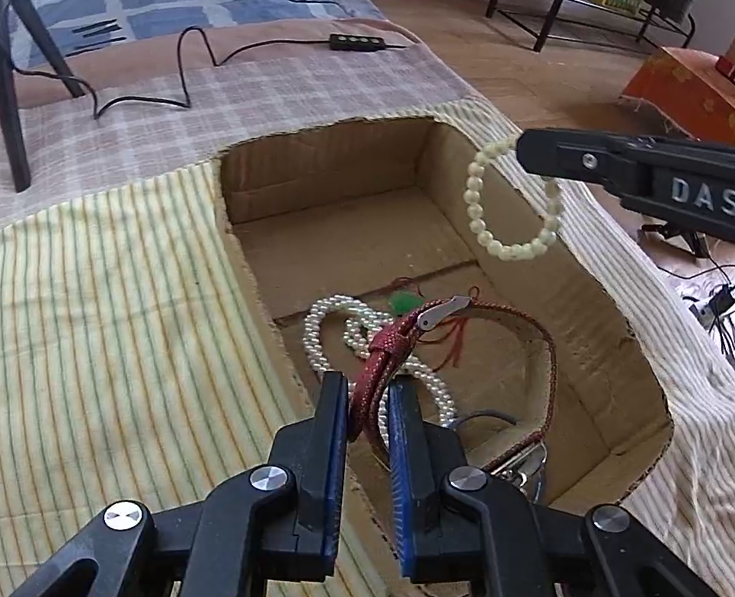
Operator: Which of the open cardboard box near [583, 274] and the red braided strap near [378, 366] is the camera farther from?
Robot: The open cardboard box is further.
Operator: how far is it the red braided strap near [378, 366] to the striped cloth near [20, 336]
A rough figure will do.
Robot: My estimate is 23 centimeters.
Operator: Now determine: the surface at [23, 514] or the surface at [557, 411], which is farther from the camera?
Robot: I'd go with the surface at [557, 411].
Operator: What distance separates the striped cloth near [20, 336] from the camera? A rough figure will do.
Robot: The striped cloth near [20, 336] sits about 22 centimeters away.
